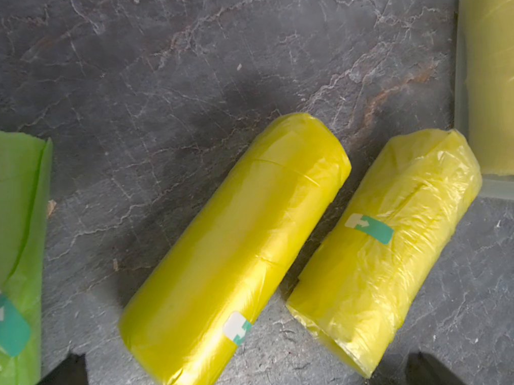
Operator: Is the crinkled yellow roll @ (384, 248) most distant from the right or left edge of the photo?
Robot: left
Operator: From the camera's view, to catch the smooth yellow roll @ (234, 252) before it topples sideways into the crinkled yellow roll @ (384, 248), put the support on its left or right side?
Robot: right
